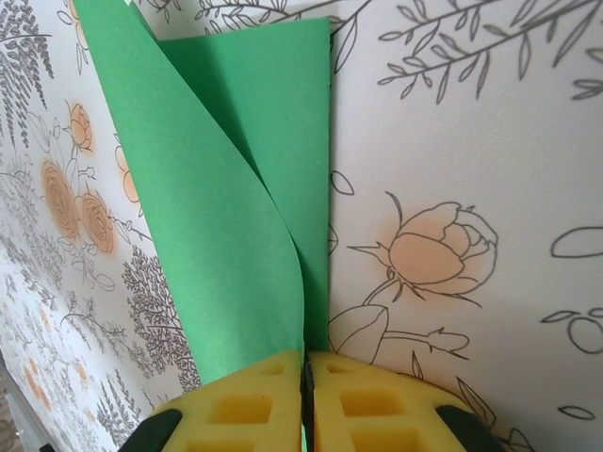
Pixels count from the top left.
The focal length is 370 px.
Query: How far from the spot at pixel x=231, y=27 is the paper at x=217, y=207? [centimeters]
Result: 4.0cm
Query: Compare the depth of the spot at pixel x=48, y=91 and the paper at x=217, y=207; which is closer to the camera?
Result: the paper at x=217, y=207
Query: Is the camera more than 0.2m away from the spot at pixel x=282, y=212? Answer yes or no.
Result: no
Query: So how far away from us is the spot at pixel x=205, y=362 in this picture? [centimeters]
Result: 11.0cm
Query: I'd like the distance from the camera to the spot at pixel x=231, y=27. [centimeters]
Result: 7.9cm
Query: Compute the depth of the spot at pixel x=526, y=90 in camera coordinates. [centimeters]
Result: 4.9cm
